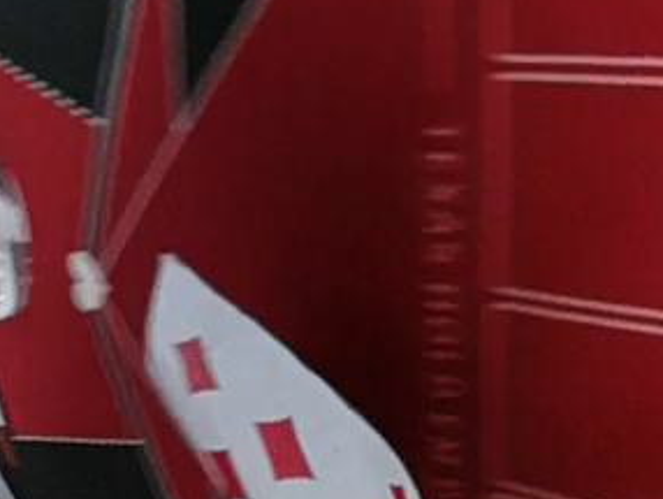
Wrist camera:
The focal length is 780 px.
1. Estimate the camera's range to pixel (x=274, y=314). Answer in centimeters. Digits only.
16.2
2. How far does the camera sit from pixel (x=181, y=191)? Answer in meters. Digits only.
0.172
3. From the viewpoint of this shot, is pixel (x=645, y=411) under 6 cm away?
no
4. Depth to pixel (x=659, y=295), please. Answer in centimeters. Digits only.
10.9
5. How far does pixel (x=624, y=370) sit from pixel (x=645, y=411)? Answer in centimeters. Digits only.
0.8
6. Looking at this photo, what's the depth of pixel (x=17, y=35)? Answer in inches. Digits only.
8.1
